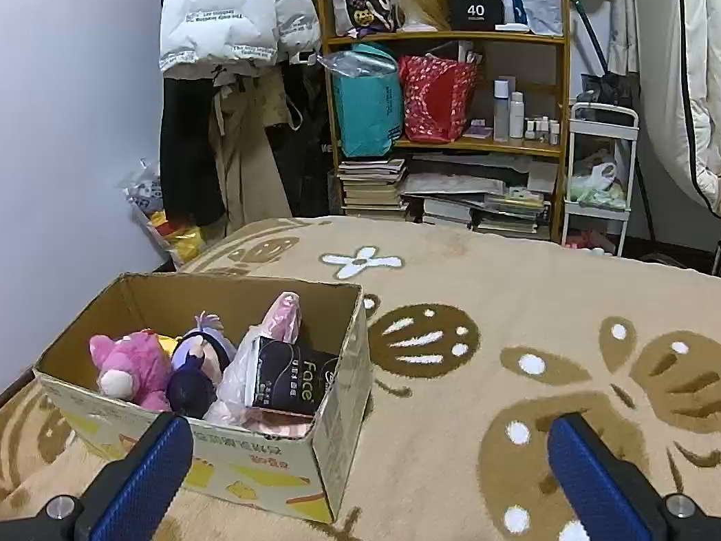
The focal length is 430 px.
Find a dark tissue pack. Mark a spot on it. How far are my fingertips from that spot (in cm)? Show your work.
Where the fingertips would meet: pixel (374, 410), depth ~ 12.9 cm
Dark tissue pack: pixel (289, 378), depth ~ 26.5 cm
Ahead = object depth - fingertip depth = 26.5 - 12.9 = 13.6 cm
Right of the fingertips ~ -5.3 cm
Down from the fingertips ~ 1.8 cm
Straight-line distance = sqrt(ahead**2 + right**2 + down**2) = sqrt(13.6**2 + (-5.3)**2 + 1.8**2) = 14.7 cm
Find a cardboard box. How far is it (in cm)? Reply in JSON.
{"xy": [297, 478], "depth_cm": 23.4}
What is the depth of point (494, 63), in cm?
114.1
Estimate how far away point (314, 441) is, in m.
0.21
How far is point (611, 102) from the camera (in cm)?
88.0
